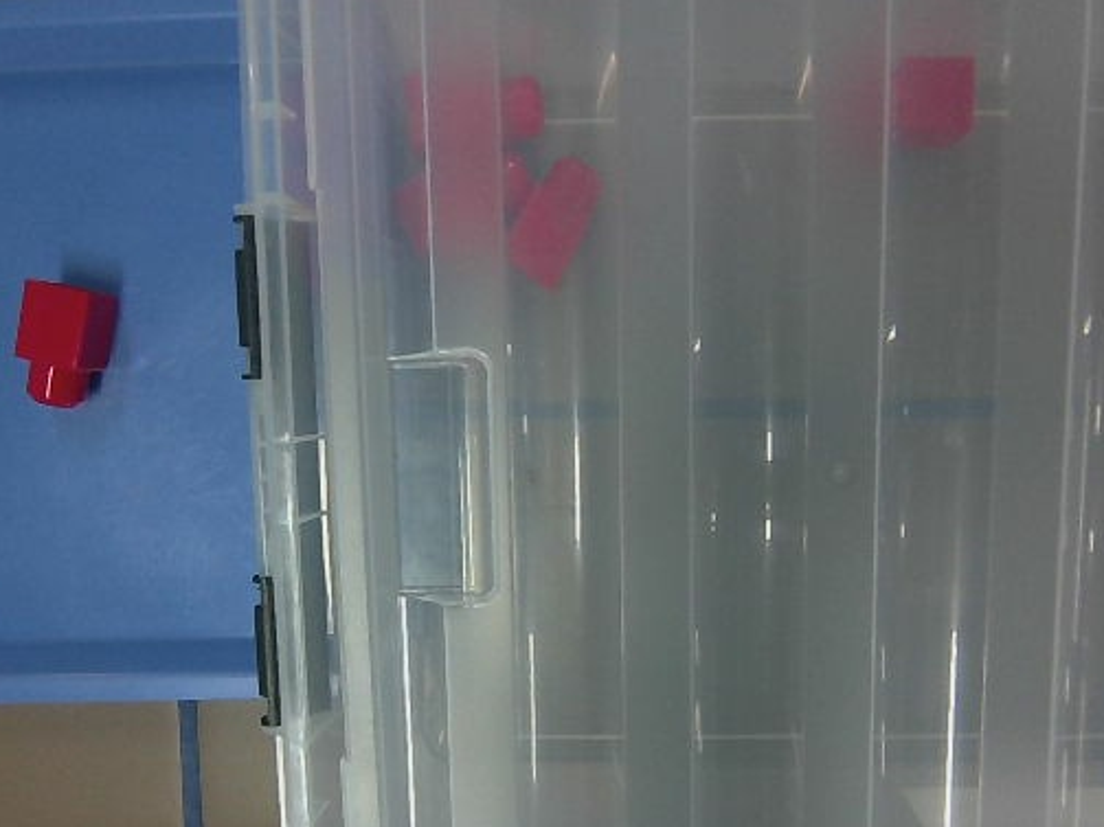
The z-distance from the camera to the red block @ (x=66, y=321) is 46.5 centimeters.
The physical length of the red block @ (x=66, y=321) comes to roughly 5.4 centimeters.
